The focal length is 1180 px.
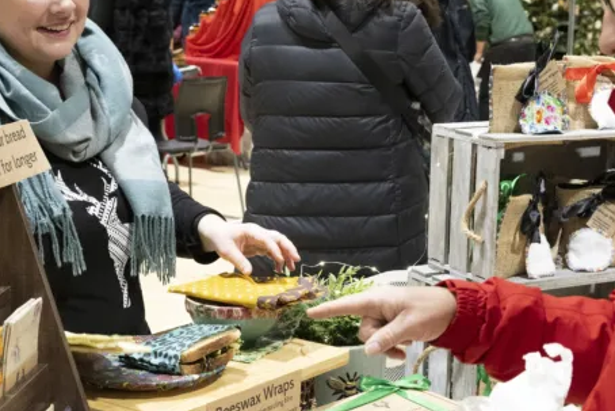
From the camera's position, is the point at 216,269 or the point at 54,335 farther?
the point at 216,269

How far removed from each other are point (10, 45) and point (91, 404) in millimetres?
744

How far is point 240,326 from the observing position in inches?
81.5

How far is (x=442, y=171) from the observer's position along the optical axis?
11.7 feet

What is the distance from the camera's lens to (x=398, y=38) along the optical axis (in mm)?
3698

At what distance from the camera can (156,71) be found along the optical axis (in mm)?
7414

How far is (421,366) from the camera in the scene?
130 inches

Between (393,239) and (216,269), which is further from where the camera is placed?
(216,269)

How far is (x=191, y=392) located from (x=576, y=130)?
206cm

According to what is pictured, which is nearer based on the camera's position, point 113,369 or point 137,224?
point 113,369

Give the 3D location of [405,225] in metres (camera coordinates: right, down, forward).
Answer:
(0.33, 0.07, 3.92)

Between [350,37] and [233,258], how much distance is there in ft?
5.47

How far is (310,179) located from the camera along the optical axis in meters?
3.84

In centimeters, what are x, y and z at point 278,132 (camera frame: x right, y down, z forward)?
(-9, -24, 385)

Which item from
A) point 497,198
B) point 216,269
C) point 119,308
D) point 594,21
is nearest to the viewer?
point 119,308

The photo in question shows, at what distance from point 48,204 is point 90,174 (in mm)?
223

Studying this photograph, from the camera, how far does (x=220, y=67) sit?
9.84 meters

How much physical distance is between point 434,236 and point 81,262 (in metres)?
1.74

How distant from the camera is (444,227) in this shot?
11.7 ft

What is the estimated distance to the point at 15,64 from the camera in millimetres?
2117

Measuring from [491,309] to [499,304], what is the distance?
1cm

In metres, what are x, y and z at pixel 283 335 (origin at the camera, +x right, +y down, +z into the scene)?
(-0.04, 0.24, 2.16)

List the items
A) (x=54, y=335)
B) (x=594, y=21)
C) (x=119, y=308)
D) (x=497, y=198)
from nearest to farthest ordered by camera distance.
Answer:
(x=54, y=335), (x=119, y=308), (x=497, y=198), (x=594, y=21)
